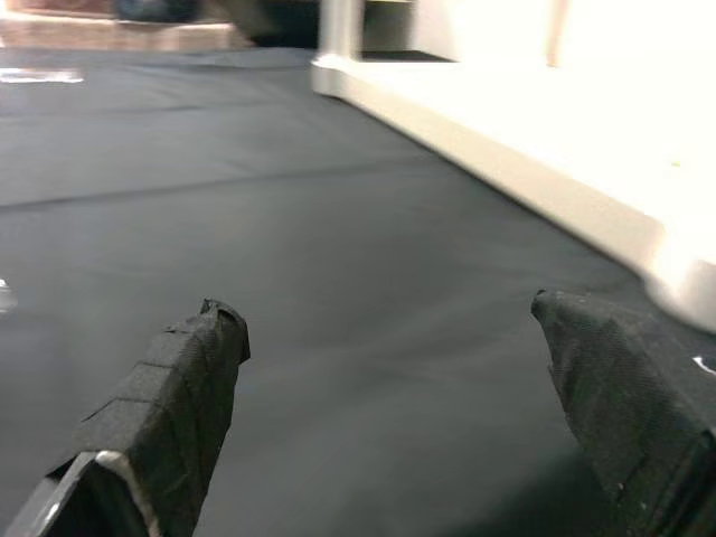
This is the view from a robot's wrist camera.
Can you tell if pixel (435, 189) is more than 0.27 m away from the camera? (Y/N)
Y.

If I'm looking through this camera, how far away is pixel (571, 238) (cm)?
I'd say 32.5 cm.

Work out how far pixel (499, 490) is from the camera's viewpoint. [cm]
Estimated at 16.4 cm.

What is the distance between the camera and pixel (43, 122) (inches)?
17.8 in from the camera.

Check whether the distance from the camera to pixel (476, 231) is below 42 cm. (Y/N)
Y.

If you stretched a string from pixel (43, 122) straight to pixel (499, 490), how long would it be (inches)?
My estimate is 20.3 in.

